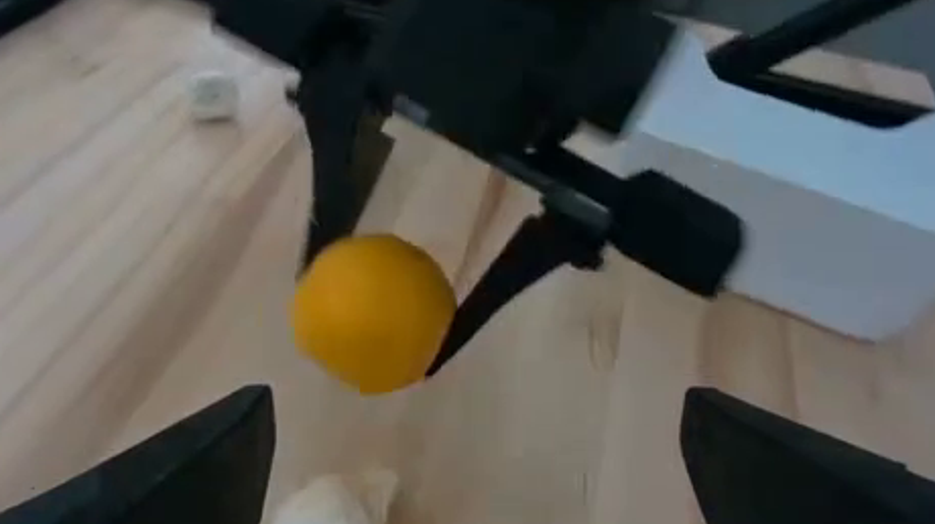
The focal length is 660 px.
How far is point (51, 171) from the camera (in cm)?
39.1
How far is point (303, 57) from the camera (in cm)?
20.8
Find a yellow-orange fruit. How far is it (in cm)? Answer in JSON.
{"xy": [375, 313], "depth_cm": 20.0}
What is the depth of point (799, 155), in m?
0.416
